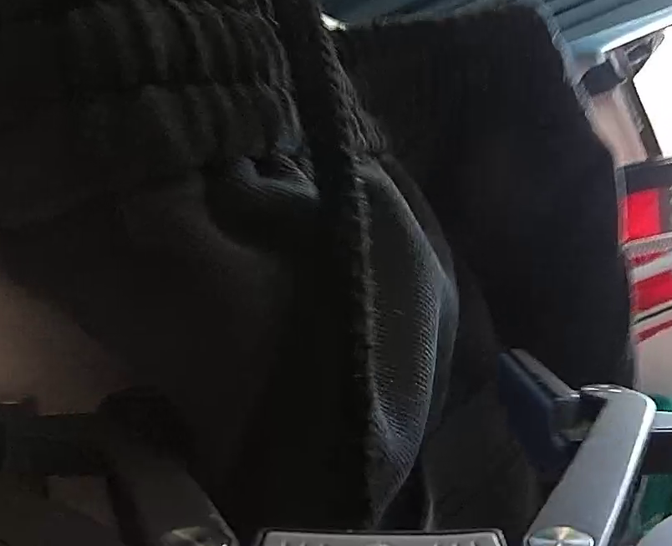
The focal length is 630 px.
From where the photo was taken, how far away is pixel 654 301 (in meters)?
1.256

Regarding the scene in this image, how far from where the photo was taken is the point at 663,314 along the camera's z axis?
1035mm

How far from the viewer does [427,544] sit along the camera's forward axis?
0.211ft

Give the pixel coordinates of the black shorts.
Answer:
(241, 216)

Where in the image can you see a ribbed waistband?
[124, 32]

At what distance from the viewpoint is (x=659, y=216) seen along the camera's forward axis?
117.2 centimetres

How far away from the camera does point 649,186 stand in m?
0.836

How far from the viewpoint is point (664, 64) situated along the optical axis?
5.336 ft
